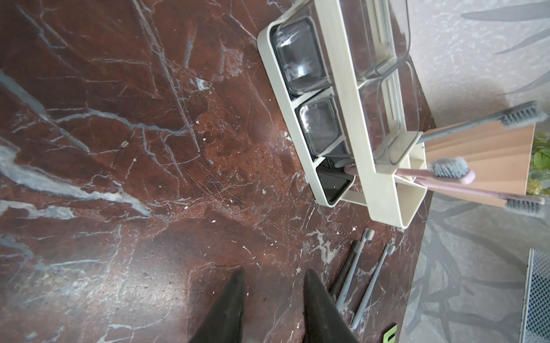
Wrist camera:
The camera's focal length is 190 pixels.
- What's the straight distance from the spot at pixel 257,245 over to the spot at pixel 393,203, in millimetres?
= 152
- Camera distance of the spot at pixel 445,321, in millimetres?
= 554
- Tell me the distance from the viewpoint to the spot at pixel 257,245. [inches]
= 9.0
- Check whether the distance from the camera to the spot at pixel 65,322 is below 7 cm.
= Nope.
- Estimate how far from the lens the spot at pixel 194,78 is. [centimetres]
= 17.4
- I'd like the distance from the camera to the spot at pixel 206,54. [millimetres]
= 178
